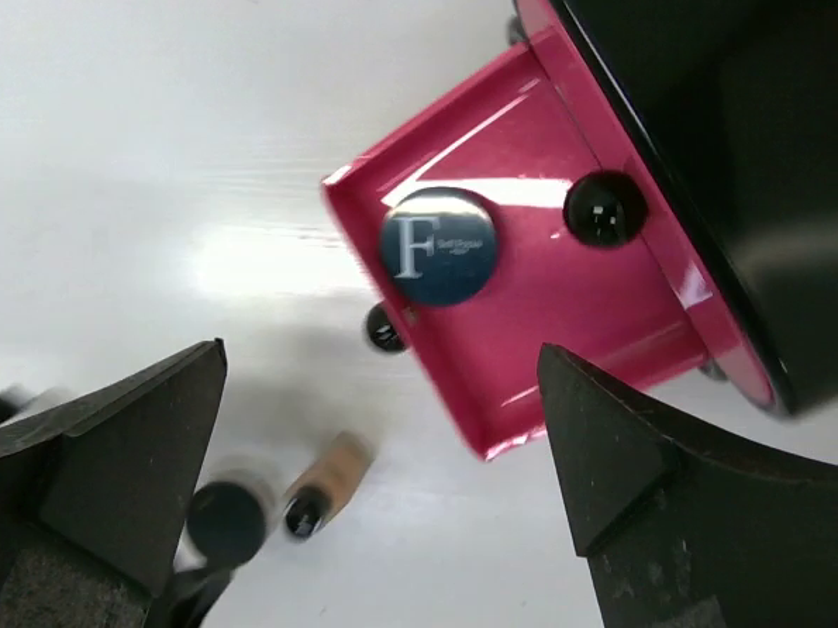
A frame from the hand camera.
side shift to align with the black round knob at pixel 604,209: 8.0 cm right
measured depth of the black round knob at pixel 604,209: 20.2 cm
